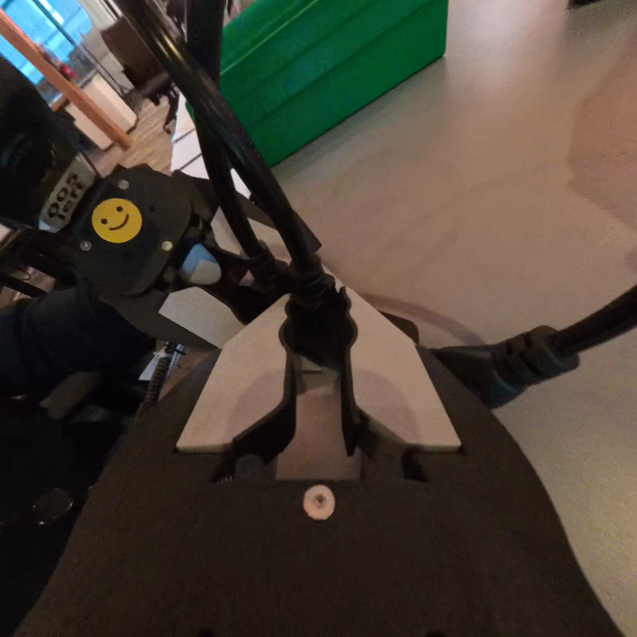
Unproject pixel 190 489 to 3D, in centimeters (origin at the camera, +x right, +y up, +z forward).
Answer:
(-2.6, -3.5, 5.5)

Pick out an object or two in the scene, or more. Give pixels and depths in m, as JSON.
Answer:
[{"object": "yellow smiley sticker", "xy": [117, 220], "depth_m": 0.150}, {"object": "beige table", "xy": [448, 206], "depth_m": 0.201}, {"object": "green box", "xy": [327, 69], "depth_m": 0.275}]

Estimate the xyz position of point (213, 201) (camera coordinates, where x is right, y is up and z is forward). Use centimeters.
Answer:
(-6.3, 7.0, 16.1)

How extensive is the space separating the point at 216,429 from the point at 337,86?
362mm

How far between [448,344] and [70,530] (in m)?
0.35

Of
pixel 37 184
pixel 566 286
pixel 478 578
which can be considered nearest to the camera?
pixel 478 578

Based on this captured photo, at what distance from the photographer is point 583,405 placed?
12.0 centimetres

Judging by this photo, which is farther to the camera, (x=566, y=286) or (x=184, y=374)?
(x=184, y=374)

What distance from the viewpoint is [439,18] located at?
267 millimetres

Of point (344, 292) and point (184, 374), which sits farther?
point (184, 374)

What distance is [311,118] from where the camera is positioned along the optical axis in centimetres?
30.8

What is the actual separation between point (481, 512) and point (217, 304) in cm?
14.6

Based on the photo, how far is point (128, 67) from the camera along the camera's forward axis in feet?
10.19

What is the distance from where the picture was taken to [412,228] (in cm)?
20.7

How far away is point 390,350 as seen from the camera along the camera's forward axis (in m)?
0.09

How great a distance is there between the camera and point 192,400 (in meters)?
0.07

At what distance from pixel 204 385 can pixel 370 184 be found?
23.9 cm

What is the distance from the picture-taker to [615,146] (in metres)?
0.17
